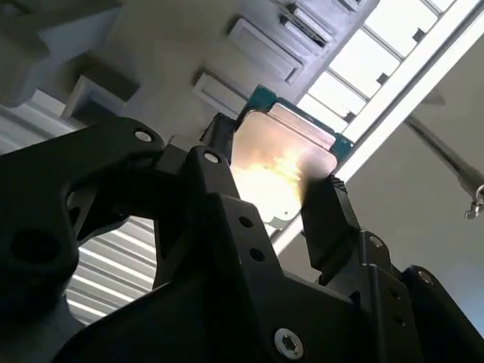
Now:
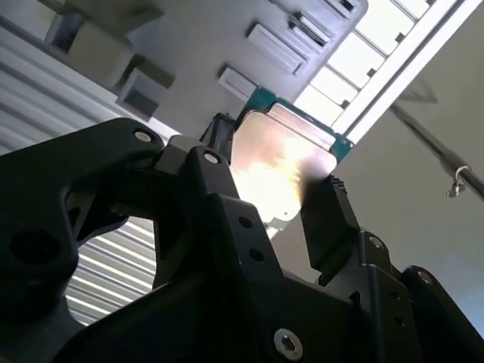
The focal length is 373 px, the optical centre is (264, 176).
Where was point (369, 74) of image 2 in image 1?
[380, 81]
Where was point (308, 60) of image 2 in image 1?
[305, 64]
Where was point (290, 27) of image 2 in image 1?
[282, 23]
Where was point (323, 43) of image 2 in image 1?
[324, 43]
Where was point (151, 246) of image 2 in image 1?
[123, 280]
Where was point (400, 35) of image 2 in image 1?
[420, 32]
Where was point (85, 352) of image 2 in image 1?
on the gripper
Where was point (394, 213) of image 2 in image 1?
[398, 219]
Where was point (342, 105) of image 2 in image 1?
[347, 118]
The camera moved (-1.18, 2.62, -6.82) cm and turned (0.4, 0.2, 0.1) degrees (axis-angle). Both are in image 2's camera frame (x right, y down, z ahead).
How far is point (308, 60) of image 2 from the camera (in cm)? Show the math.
Match in image 1: (305, 64)
Lens distortion: small
With the camera's turn undone = (305, 64) rotated by (-0.4, -0.2, -0.1) degrees = (303, 67)
Disparity in y = 67 - 60 = 7 px, too small to triangulate
Estimated depth: about 34.8 cm
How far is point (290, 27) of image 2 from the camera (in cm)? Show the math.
Match in image 1: (282, 23)
Lens distortion: small
With the camera's turn undone = (282, 23) rotated by (-0.4, -0.2, -0.1) degrees = (280, 26)
Disparity in x = 280 - 290 = -10 px
Pixels from centre = 280 - 264 = 16 px
Depth = (focal length * move right - pixels from centre * move ahead) / disparity = (373 * (-1.18) - 16 * (-6.82)) / (-10) = (-440.14 - (-109.12)) / (-10) = -331.02 / (-10) = 33.1 cm
